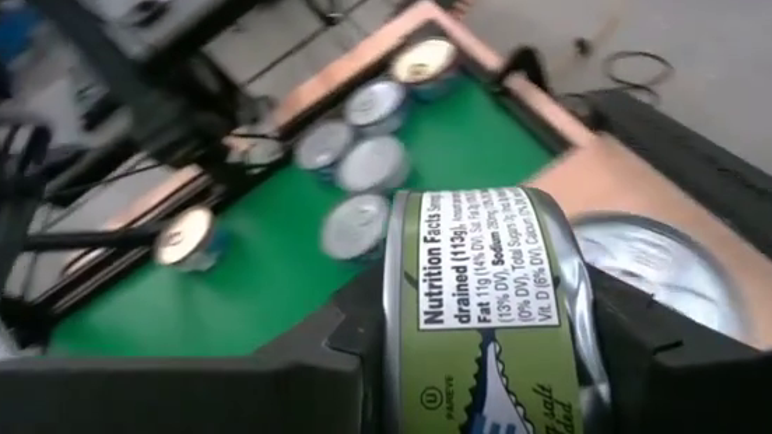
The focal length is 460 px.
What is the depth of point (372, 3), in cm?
242.4
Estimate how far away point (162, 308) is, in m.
0.592
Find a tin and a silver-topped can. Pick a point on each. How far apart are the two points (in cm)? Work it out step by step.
Tin: at (487, 287), depth ≈ 7.5 cm
Silver-topped can: at (375, 111), depth ≈ 59.2 cm
Gap in the image plane ≈ 14.0 cm
Depth gap = 59.2 - 7.5 = 51.7 cm
Total distance = sqrt(gap in the image plane^2 + depth gap^2) = sqrt(14.0^2 + 51.7^2) = 53.6 cm
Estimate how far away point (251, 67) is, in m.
2.215
